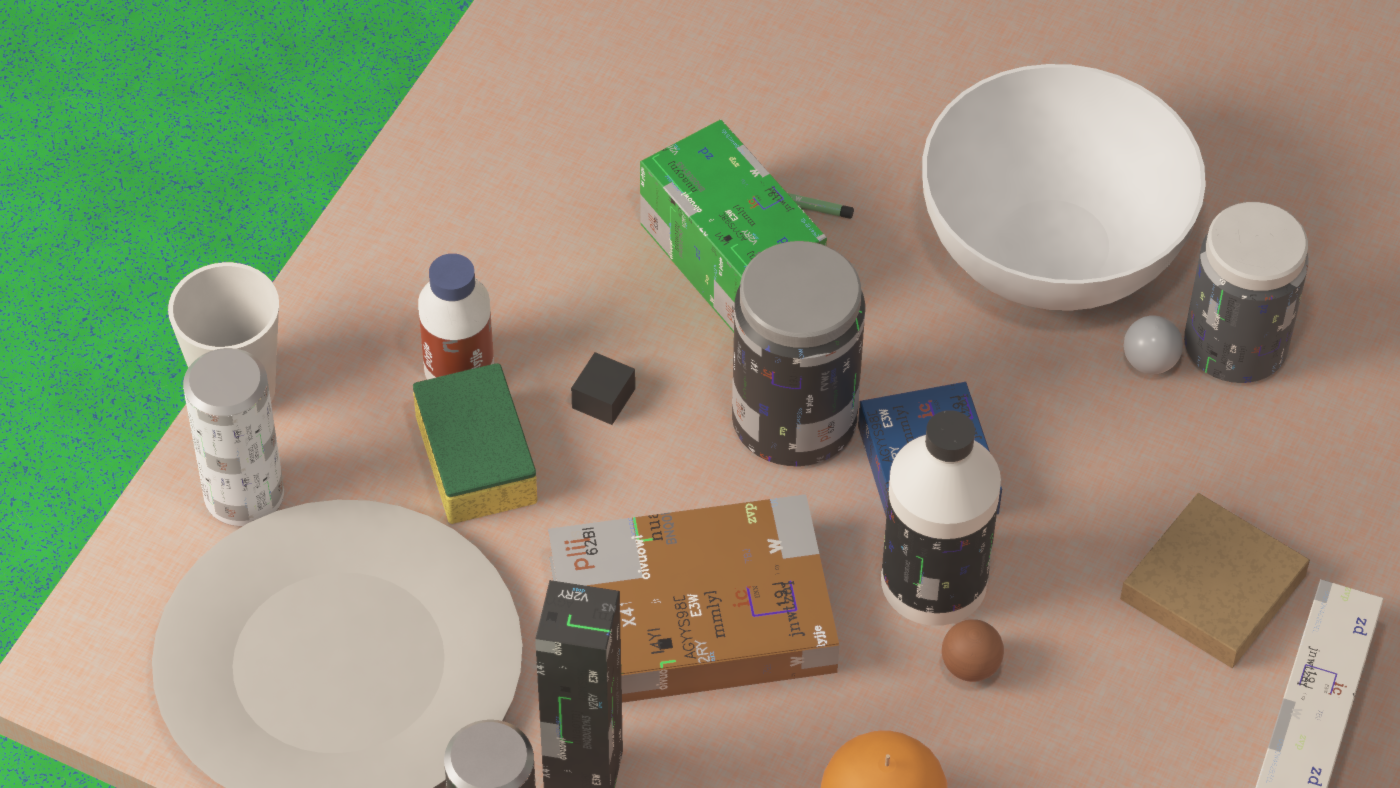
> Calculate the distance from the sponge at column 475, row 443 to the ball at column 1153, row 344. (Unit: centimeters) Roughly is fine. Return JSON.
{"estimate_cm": 46}
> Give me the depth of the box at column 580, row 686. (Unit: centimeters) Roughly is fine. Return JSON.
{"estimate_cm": 215}
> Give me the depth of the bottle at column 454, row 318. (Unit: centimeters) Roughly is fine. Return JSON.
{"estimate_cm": 239}
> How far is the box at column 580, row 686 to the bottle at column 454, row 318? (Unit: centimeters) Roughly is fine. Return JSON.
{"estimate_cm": 34}
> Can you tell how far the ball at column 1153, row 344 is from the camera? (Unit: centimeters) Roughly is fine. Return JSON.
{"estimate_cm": 244}
